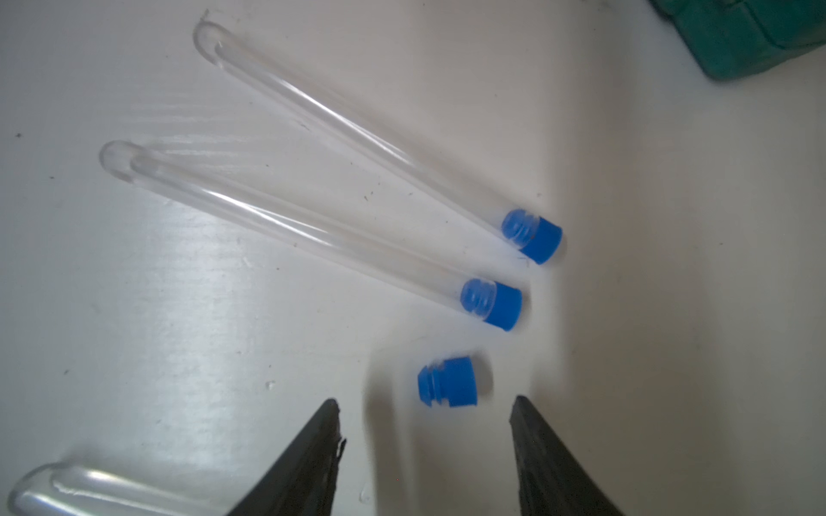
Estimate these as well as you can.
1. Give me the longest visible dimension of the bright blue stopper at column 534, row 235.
24 mm
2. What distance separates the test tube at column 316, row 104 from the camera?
123 mm
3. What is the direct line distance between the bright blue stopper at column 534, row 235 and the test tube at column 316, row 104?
104 mm
